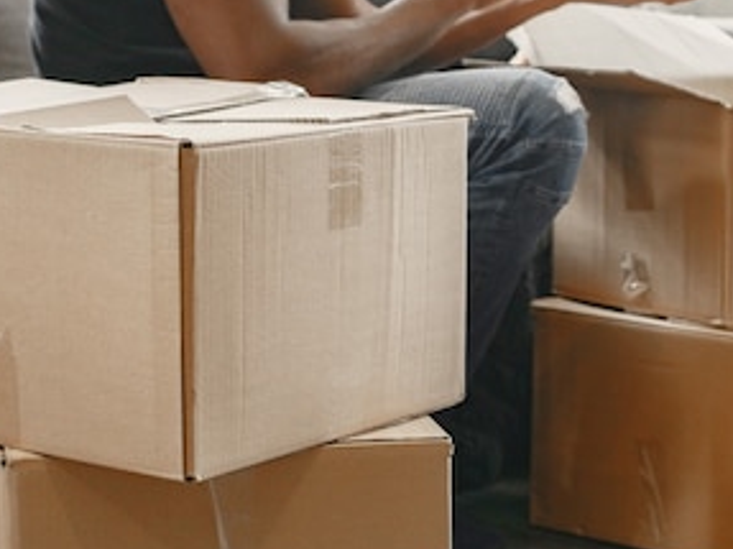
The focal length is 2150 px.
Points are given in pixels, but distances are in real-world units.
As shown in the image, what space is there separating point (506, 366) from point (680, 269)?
1.18 ft

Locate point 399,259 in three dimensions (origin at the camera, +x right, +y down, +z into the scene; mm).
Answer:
(30, -14, 1921)

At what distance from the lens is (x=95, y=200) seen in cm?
173

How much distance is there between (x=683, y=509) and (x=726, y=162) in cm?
41

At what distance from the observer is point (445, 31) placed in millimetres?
2449

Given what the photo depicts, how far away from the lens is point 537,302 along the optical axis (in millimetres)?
2592

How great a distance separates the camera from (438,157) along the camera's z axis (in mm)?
1941

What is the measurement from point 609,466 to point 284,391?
812mm

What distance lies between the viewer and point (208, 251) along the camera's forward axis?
5.58 feet

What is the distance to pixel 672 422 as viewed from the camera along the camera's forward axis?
2.46m

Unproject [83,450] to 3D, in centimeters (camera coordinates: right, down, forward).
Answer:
(-23, 15, 179)

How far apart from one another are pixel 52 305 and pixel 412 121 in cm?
36

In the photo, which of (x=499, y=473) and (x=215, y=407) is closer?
(x=215, y=407)

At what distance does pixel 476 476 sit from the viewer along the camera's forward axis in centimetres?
267

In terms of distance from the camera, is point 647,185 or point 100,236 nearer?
point 100,236

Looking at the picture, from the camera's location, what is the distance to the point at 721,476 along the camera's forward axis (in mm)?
2418

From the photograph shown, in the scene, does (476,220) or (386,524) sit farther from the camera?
(476,220)

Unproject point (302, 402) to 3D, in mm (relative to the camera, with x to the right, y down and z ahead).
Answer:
(-54, 108, 1829)

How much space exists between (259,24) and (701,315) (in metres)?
0.60

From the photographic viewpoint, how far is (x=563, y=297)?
2.62 meters

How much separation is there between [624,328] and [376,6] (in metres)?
0.69
